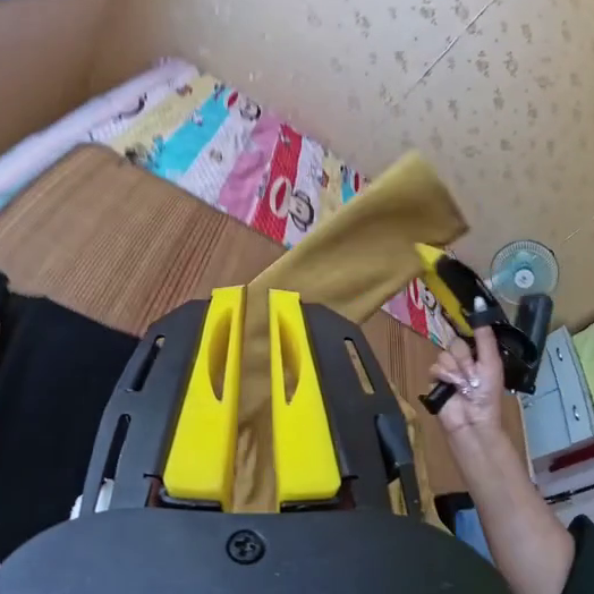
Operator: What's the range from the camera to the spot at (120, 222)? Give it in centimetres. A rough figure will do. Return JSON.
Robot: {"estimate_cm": 63}
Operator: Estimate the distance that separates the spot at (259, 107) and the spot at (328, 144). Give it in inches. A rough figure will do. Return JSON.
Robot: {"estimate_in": 15}
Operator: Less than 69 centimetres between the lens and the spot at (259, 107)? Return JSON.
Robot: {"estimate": false}
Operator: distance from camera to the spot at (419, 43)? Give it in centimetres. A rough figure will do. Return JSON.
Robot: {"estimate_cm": 109}
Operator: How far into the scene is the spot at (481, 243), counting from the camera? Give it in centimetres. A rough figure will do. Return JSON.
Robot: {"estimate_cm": 174}
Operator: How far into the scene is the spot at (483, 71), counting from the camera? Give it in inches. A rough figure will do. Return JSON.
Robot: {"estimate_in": 44}
